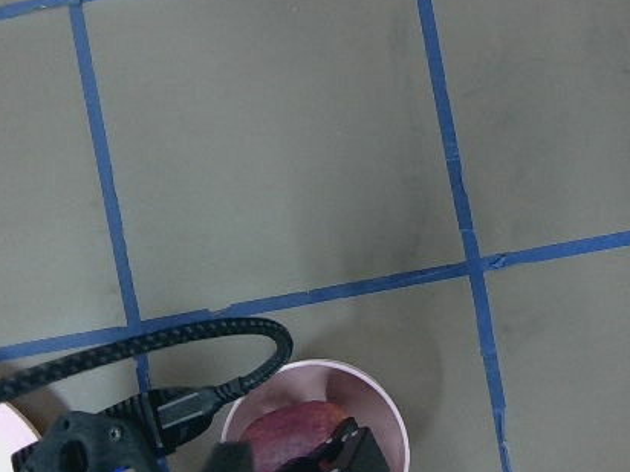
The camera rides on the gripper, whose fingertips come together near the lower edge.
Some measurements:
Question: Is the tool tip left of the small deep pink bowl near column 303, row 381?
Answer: no

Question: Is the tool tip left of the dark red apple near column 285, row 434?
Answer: no

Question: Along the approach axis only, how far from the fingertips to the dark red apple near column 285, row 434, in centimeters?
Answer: 26.0 cm

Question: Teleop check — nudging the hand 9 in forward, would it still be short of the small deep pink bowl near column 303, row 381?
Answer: yes

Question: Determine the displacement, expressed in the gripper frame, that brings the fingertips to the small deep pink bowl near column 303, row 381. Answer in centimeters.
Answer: left by 8.9 cm / down by 9.8 cm / forward by 31.0 cm

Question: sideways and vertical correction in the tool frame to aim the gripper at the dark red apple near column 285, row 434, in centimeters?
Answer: left by 9.2 cm / down by 11.3 cm

